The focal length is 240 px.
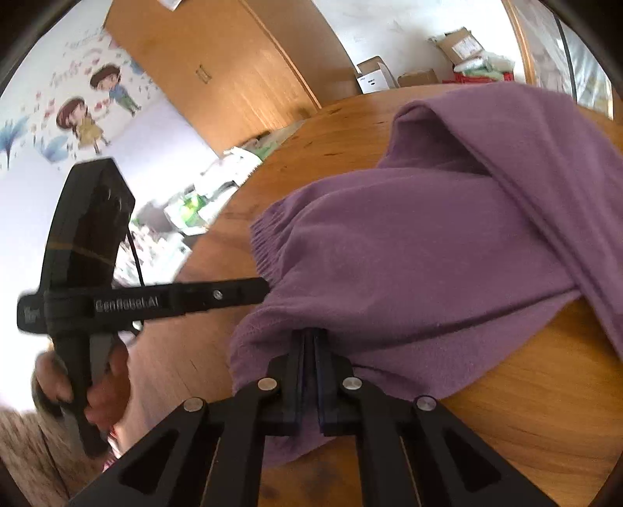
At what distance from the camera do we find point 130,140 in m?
0.879

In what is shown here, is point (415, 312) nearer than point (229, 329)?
Yes

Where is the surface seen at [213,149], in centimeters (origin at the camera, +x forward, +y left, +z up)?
(126.2, 60.4, 77.5)

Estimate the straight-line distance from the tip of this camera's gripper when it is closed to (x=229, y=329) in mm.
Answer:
94

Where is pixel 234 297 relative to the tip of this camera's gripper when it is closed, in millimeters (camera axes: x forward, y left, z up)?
(34, 54, 19)

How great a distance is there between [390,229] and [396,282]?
0.100ft

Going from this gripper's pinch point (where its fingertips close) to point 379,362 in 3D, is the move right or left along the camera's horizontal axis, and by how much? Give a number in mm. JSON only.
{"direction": "right", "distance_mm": 29}

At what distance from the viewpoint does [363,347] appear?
0.329 ft

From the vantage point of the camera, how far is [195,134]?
3.795ft

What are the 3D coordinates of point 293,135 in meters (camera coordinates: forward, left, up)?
(0.402, 0.031, 0.262)

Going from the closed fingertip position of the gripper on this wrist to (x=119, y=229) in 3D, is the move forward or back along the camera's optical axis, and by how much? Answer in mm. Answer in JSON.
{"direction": "forward", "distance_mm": 24}

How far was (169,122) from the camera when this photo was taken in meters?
1.015

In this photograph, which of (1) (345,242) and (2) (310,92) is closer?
(1) (345,242)

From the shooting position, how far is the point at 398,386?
3.62 inches

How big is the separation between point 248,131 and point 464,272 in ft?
4.059

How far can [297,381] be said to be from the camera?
78 mm

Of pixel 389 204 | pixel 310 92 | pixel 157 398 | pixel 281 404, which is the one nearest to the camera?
pixel 281 404

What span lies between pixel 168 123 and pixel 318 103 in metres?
0.912

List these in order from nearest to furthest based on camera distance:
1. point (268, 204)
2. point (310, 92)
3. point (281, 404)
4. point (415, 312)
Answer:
1. point (281, 404)
2. point (415, 312)
3. point (268, 204)
4. point (310, 92)

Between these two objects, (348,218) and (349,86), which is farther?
(349,86)

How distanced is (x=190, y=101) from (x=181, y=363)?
53.48 inches

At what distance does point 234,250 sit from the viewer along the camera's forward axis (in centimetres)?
25.6

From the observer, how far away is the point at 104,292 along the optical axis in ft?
0.273

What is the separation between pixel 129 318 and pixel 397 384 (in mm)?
129

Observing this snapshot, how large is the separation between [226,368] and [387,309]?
0.440 ft

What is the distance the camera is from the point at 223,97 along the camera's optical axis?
855 mm

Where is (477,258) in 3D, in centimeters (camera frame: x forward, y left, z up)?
(9.1, -7.8, 0.7)
